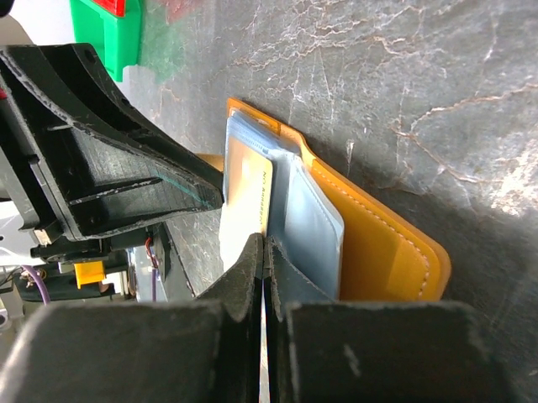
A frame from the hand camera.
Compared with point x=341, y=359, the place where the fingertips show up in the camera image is higher.
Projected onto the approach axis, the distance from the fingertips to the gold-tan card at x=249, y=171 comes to 28 mm.
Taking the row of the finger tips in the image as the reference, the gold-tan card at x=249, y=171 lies above it.
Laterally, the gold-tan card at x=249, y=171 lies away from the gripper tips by 6 mm left.
